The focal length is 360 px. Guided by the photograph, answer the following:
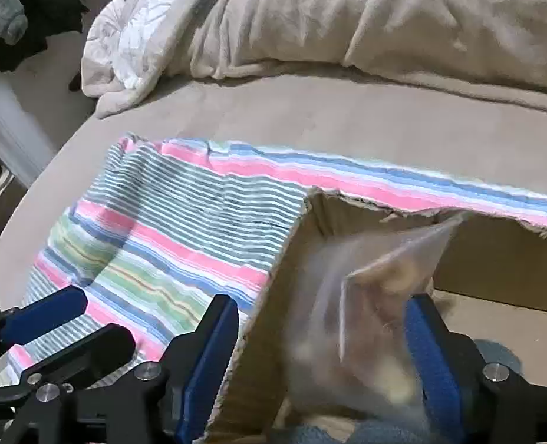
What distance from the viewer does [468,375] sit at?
7.1cm

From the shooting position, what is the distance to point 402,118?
0.31 metres

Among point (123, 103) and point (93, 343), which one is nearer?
point (93, 343)

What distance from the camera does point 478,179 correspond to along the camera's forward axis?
0.24 meters

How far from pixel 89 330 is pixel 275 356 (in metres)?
0.19

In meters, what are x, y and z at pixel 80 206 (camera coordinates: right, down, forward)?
(-0.186, -0.013, 0.314)

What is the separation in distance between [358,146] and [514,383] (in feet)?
0.88

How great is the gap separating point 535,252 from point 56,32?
55.01 inches

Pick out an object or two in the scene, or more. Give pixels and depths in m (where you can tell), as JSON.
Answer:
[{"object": "bed", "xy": [386, 127], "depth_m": 0.310}, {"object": "striped cloth", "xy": [161, 233], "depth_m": 0.308}, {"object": "clear snack bag", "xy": [368, 321]}]

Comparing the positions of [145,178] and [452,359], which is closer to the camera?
[452,359]

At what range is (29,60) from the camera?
1199 mm

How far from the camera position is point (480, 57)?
0.27 meters

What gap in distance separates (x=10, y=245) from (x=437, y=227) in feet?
1.87

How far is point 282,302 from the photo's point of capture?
15.8 centimetres

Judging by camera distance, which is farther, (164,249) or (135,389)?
(164,249)

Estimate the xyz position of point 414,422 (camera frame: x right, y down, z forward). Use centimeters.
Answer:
(4.6, 7.0, 10.5)

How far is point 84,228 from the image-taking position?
29.2 cm

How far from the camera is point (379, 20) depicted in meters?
0.29
